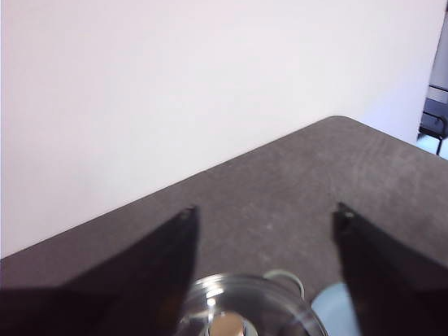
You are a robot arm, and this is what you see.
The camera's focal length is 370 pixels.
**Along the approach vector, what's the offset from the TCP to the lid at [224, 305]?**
Approx. 28 centimetres.

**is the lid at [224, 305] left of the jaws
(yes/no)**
Yes.

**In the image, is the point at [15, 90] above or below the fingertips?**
Above.

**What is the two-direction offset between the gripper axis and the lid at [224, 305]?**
Left: 6 centimetres and down: 32 centimetres.

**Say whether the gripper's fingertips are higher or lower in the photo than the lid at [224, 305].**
Higher.

